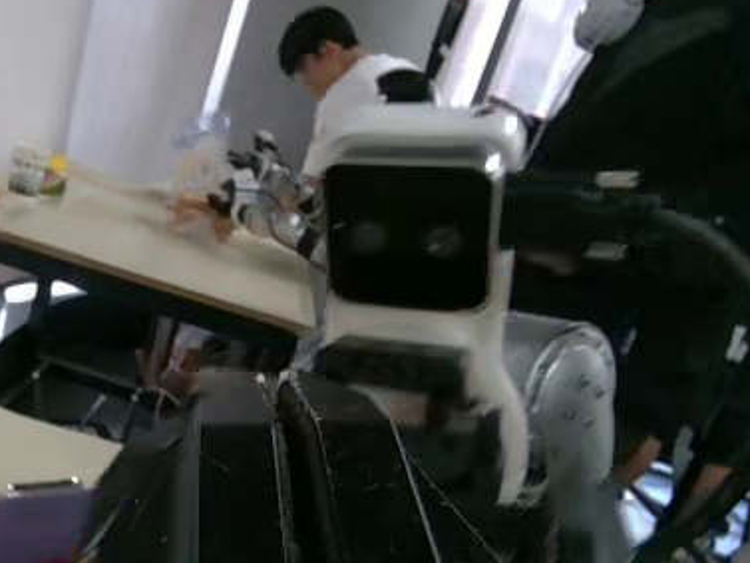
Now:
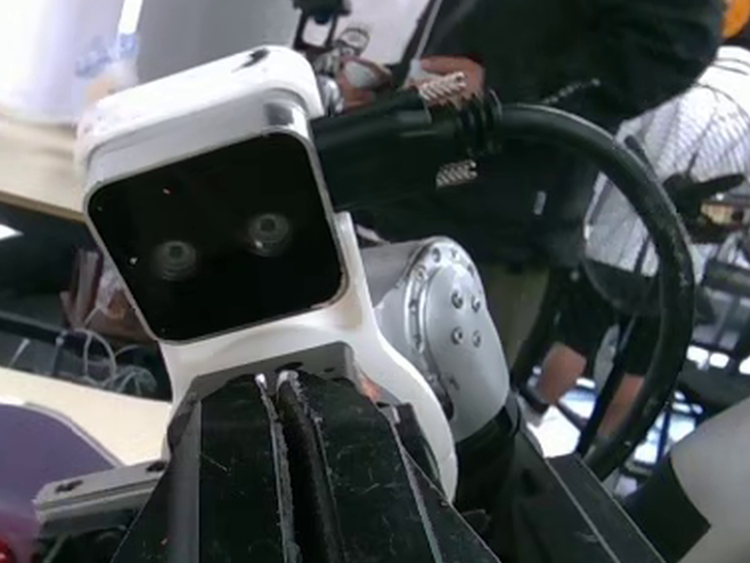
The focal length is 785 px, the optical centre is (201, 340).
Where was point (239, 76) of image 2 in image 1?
moved
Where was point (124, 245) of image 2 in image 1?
moved
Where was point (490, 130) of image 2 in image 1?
moved
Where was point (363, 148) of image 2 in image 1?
moved
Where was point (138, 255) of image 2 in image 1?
moved
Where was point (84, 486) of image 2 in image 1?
out of view
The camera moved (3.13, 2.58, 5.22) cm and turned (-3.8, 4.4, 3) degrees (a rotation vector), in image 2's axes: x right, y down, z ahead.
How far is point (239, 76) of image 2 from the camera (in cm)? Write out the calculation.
In image 1: it moved, so can't triangulate
Estimated depth ≈ 13.6 cm
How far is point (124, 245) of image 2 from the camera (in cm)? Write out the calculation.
In image 1: it moved, so can't triangulate
Estimated depth ≈ 13.8 cm
